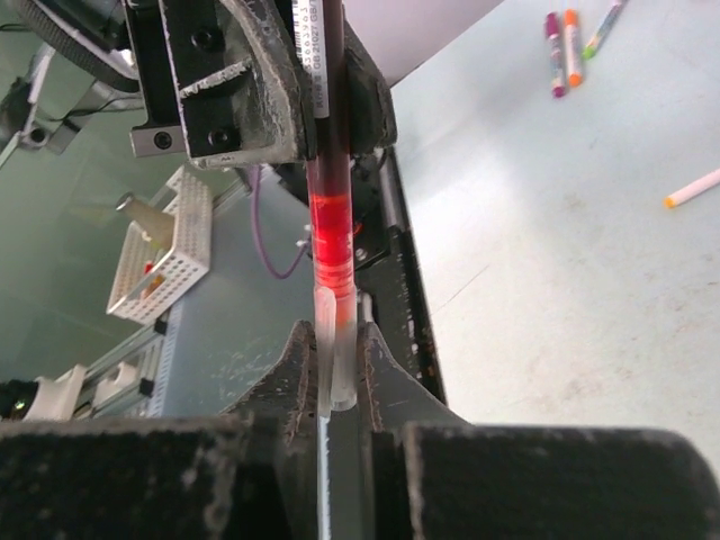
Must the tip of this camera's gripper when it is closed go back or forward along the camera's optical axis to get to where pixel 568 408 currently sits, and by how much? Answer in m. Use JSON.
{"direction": "forward", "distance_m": 0.217}

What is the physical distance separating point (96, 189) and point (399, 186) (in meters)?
1.09

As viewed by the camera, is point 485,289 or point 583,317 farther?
point 485,289

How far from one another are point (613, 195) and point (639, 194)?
2.1 centimetres

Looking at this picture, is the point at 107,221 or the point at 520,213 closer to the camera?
the point at 520,213

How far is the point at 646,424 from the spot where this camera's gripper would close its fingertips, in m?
0.28

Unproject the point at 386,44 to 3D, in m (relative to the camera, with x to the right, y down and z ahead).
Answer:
(0.043, -0.374, 0.803)

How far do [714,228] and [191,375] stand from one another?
2.221 ft

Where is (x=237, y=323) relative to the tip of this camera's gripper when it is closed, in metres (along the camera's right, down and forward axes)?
(-0.179, 0.063, 0.579)

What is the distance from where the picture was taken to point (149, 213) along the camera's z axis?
89.1 cm

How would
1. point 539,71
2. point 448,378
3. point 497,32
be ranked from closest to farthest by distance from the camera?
point 448,378 → point 539,71 → point 497,32

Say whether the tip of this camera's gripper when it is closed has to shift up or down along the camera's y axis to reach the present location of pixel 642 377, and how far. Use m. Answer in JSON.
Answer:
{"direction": "down", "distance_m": 0.057}

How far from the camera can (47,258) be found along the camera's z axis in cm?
144.1

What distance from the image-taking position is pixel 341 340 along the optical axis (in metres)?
0.13

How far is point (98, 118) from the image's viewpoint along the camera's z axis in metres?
1.24

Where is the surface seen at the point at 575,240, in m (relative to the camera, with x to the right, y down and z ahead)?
(0.188, -0.026, 0.431)

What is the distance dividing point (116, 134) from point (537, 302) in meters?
1.24

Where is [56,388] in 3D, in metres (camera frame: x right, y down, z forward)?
(-0.617, 0.241, 0.953)

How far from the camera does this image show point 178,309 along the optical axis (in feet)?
2.94

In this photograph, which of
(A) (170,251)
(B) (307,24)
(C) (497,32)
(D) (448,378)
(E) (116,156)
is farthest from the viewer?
(E) (116,156)

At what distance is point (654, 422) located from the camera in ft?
1.07

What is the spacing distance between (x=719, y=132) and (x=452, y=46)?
420mm

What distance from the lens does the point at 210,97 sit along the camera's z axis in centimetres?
14.8

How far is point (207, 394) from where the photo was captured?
69.0cm

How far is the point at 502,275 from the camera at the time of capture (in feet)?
1.52

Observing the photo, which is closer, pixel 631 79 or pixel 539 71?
pixel 631 79
